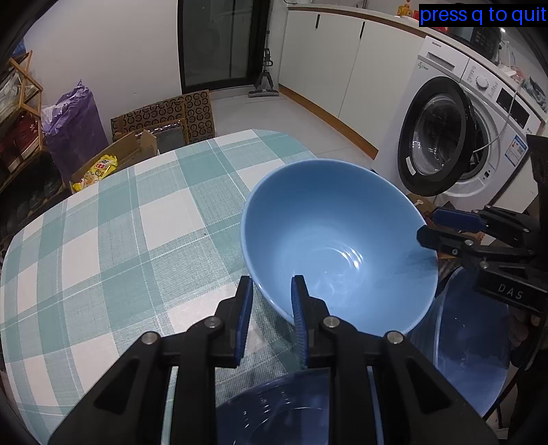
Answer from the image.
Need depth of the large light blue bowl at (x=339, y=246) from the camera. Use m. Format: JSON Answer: {"value_m": 0.226}
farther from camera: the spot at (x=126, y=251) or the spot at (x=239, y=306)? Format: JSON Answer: {"value": "spot at (x=126, y=251)"}
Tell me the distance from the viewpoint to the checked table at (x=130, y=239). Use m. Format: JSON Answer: {"value_m": 0.218}
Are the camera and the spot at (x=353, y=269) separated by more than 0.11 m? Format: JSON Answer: {"value": true}
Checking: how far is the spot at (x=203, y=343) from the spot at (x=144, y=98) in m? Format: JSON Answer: {"value_m": 1.048}
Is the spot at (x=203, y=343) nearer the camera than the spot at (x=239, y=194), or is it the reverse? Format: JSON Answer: {"value": "spot at (x=203, y=343)"}
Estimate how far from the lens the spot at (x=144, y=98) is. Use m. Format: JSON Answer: {"value_m": 0.690}
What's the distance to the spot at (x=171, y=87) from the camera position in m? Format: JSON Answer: {"value_m": 0.730}
